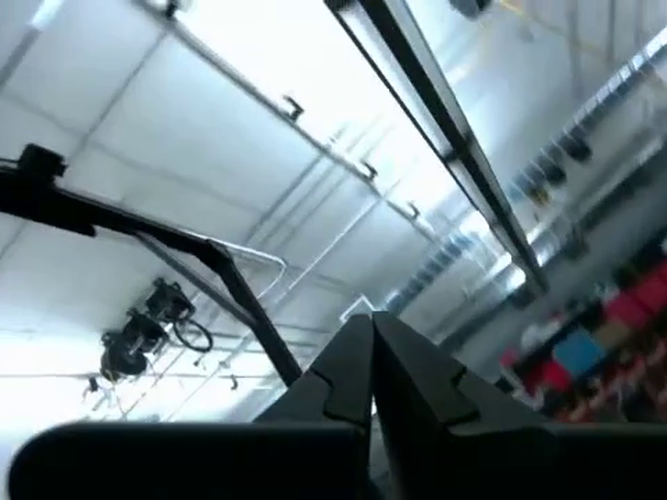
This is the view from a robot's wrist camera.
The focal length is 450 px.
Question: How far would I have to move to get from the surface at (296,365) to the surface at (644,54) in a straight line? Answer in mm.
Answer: About 3372 mm.

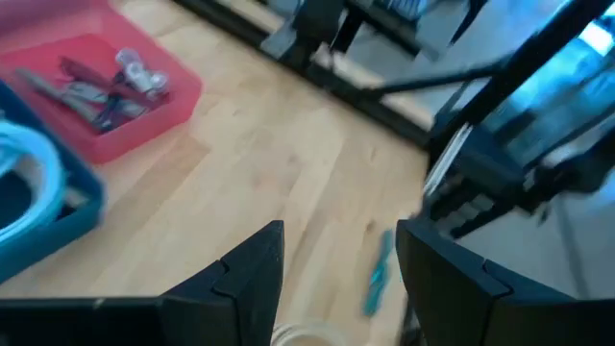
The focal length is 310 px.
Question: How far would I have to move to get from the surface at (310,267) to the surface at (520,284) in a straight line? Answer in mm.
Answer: About 398 mm.

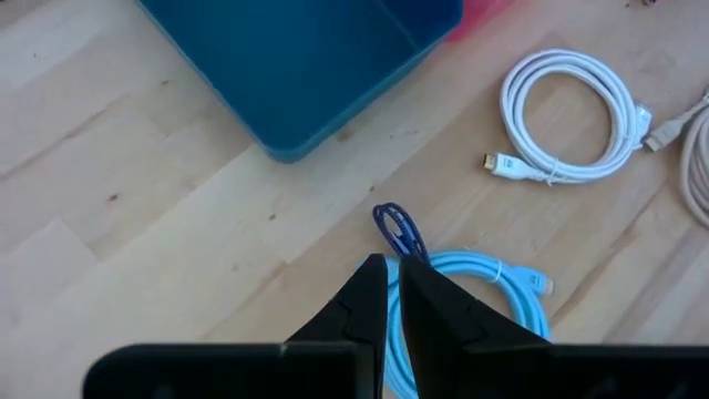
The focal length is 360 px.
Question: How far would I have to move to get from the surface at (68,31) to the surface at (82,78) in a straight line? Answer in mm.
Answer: About 41 mm.

